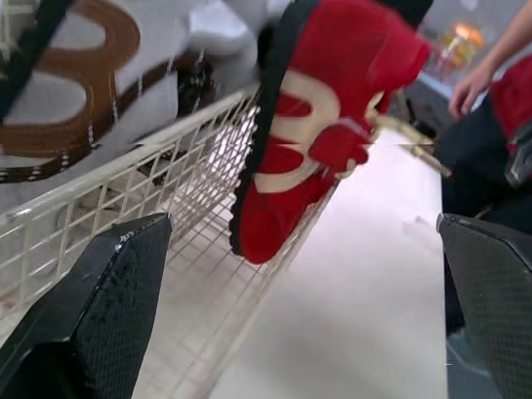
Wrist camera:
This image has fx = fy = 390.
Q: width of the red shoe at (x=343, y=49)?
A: 0.065 m
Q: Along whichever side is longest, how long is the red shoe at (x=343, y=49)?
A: 0.154 m
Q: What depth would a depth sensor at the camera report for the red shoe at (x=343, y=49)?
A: 0.175 m
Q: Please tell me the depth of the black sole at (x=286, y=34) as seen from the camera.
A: 0.176 m
